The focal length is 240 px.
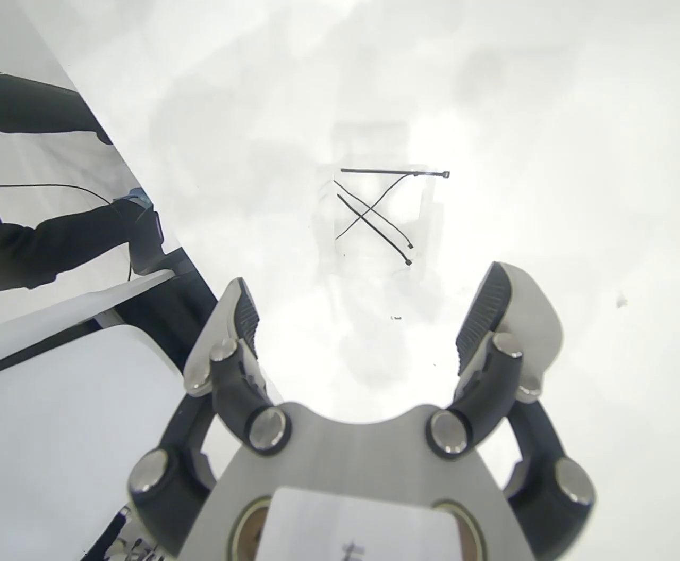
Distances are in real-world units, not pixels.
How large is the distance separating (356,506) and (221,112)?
0.282 metres

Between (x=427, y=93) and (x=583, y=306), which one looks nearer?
(x=427, y=93)

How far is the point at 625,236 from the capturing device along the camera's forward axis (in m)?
0.201

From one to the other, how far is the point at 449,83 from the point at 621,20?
0.112m

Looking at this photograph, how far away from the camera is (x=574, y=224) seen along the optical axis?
8.01 inches

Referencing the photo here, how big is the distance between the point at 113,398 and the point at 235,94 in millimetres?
338

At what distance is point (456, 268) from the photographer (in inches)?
9.22

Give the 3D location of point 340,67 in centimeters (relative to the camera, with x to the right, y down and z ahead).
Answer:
(-1.6, -15.7, 19.1)

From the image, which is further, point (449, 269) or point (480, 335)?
point (449, 269)

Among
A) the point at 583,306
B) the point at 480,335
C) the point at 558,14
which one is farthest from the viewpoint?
the point at 583,306

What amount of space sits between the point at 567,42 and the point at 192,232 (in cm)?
37.1

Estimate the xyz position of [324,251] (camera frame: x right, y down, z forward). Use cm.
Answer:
(-3.8, -1.1, 25.2)

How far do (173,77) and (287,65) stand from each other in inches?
4.25

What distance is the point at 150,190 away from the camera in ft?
0.843

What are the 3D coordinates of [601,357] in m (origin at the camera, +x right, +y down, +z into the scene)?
(0.245, 0.097, 0.241)

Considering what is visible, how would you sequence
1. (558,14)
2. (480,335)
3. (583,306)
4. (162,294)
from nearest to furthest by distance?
(480,335) < (558,14) < (583,306) < (162,294)

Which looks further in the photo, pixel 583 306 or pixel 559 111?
pixel 583 306

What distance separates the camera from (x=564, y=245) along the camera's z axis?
21.0 cm

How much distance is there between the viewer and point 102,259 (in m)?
1.159

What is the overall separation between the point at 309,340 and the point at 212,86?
27.9cm

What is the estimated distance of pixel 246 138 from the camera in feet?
0.729

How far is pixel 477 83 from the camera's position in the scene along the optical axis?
181 millimetres

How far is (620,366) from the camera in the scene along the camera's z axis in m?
0.241
